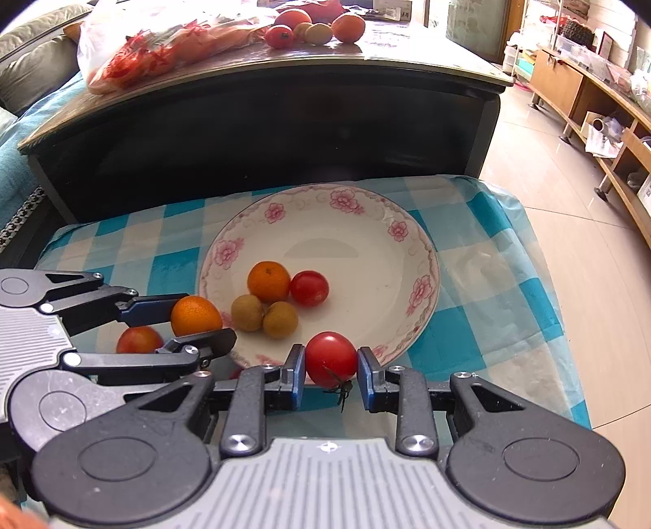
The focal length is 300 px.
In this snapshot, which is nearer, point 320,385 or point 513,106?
point 320,385

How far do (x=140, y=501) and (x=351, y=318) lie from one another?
0.201 m

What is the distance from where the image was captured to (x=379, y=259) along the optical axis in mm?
254

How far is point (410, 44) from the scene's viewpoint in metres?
0.257

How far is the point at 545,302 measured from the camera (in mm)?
209

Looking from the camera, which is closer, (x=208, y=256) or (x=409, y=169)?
(x=208, y=256)

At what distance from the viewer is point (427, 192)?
30.7 centimetres

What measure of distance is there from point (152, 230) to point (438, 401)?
33.8 cm

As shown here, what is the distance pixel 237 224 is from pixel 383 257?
5.15 inches

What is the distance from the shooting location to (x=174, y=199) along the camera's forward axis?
0.323m

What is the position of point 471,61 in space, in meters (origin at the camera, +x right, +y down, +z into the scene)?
(0.151, -0.234, 0.231)

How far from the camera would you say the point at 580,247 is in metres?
0.619

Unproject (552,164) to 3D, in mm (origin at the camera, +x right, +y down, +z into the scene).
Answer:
(847, -451, 858)

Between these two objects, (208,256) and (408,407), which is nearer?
(408,407)

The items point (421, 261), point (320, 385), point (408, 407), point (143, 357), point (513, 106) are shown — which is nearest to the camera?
point (408, 407)

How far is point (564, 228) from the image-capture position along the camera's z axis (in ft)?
2.166

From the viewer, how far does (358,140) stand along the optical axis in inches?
11.21

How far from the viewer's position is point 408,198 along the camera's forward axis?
0.303m

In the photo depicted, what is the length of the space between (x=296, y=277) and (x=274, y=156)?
0.491 ft

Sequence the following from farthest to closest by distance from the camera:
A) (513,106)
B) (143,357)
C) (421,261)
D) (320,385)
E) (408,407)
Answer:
(513,106), (421,261), (320,385), (143,357), (408,407)

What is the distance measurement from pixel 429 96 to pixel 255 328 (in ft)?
0.851

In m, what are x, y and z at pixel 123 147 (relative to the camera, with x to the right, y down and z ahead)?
(-0.235, -0.154, 0.263)

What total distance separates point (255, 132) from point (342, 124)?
0.087 metres
